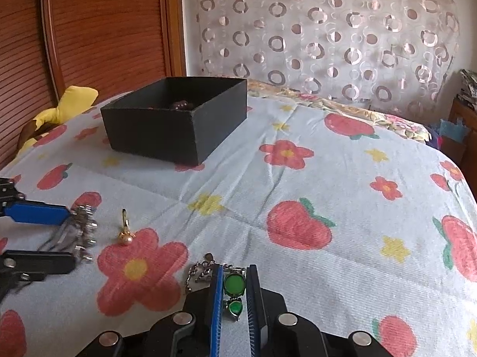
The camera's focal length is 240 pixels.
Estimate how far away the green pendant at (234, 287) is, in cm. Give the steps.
True span ≈ 1.2 cm
Opposite edges: (234, 273), (234, 297)
Apparent span = 297 - 273 = 24 px
Depth = focal length × true span / apparent span = 240 × 1.2 / 24 = 12.0 cm
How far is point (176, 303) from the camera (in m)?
0.127
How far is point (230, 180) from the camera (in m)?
0.206
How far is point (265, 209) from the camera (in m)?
0.179
